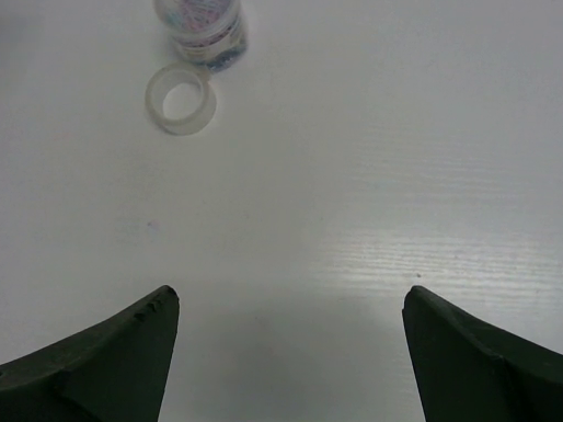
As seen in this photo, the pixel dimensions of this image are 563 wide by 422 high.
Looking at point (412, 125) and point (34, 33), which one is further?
point (34, 33)

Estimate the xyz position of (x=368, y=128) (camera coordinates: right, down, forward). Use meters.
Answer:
(0.063, -0.059, 0.313)

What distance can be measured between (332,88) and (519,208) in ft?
0.516

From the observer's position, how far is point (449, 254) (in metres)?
0.287

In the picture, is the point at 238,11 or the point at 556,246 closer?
the point at 556,246

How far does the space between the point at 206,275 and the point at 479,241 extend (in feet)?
0.627

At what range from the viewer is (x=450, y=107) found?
307mm

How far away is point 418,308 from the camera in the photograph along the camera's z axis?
0.128m

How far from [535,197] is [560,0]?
149mm

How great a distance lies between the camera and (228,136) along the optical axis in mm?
329

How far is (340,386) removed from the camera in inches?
11.08

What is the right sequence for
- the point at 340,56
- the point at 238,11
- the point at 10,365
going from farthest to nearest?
1. the point at 340,56
2. the point at 238,11
3. the point at 10,365

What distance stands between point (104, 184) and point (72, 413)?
284 mm

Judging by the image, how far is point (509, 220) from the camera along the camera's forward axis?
0.285 m

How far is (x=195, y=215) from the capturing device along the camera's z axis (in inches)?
12.64

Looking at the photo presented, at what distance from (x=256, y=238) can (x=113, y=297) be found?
0.380 feet

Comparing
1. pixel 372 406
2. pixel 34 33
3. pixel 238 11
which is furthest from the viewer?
pixel 34 33

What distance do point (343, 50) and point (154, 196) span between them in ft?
0.590

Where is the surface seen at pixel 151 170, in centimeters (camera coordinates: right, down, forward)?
(-9.9, -3.1, 33.4)

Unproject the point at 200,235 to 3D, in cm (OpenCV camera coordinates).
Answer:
(-5.9, 1.8, 31.7)

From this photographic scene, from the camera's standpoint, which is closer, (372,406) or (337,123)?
(372,406)

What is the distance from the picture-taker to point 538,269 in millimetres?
276

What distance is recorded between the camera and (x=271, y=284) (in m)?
0.302
